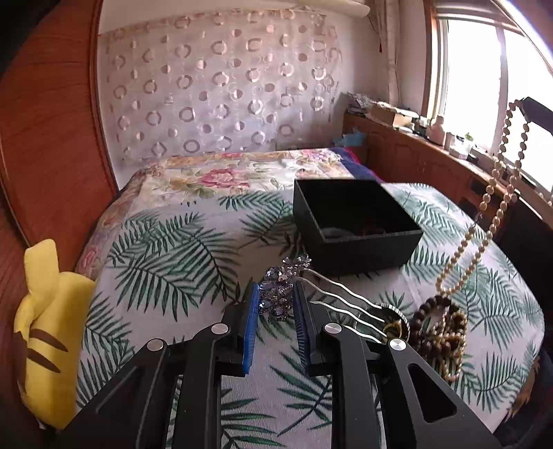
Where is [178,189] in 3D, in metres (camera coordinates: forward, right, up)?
(0.945, -0.474, 0.223)

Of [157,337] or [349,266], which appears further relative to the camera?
[349,266]

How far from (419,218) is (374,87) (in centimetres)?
222.2

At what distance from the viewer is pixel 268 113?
5.861 ft

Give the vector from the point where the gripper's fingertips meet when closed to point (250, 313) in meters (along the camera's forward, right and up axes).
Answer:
(-0.041, -0.011, 0.000)

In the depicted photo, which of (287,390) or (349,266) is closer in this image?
(287,390)

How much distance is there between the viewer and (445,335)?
139 mm

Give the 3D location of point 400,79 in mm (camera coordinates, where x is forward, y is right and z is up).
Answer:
(1415, 1245, 1558)

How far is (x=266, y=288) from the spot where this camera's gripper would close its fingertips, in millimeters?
6

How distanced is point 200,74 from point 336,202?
1.895 metres

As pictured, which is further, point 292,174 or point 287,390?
point 292,174

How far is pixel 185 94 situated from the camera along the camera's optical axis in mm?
1456

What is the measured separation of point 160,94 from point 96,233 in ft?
4.959

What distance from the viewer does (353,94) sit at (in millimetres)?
1754

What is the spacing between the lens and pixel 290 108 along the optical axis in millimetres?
1795

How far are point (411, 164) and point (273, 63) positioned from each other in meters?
1.482

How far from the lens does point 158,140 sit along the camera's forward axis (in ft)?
5.362

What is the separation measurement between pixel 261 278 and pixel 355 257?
9.9cm

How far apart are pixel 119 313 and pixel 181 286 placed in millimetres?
82

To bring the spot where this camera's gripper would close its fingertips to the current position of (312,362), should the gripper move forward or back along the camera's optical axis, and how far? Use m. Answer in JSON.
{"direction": "back", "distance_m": 0.066}

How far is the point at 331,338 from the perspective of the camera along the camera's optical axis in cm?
7.1

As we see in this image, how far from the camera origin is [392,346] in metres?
0.063

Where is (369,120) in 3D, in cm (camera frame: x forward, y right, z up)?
(160.9, 86.1, 105.3)

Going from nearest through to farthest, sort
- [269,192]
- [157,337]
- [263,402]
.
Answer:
1. [263,402]
2. [157,337]
3. [269,192]

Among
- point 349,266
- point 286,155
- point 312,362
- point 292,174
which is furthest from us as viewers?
point 286,155

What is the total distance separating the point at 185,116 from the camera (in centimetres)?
158.8

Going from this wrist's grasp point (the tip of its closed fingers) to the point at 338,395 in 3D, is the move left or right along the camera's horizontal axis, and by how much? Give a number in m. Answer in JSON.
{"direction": "right", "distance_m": 0.019}
